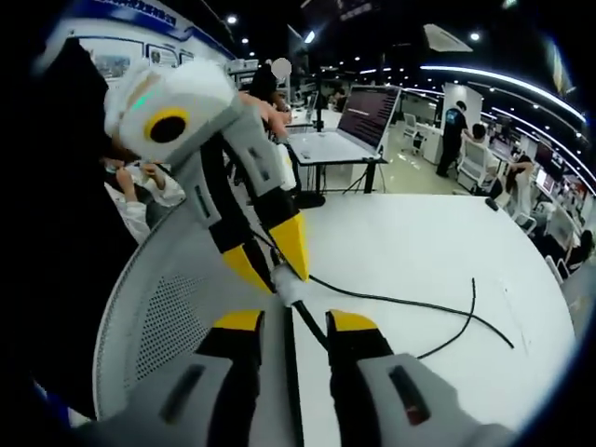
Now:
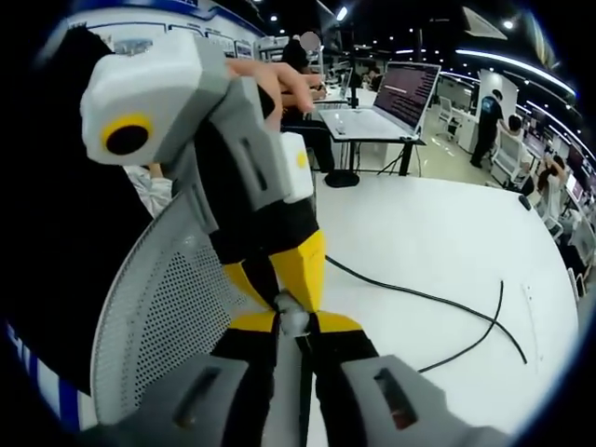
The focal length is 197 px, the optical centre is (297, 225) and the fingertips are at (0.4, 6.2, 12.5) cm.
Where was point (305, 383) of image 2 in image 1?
[293, 383]
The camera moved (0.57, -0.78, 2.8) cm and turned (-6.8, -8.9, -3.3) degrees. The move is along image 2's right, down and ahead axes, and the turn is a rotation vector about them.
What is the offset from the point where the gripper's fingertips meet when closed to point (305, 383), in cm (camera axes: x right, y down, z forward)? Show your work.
Same point in image 1: (293, 383)
Lens distortion: too large to triangulate
Depth ≈ 21.6 cm
Right of the camera ≈ 1.3 cm
Down from the camera ≈ 22.7 cm
From the fingertips = (right, down, depth) - fingertips = (1.3, 22.7, 21.6) - (0.4, 6.2, 12.5) = (0.9, 16.5, 9.1) cm
Between the fingers? no
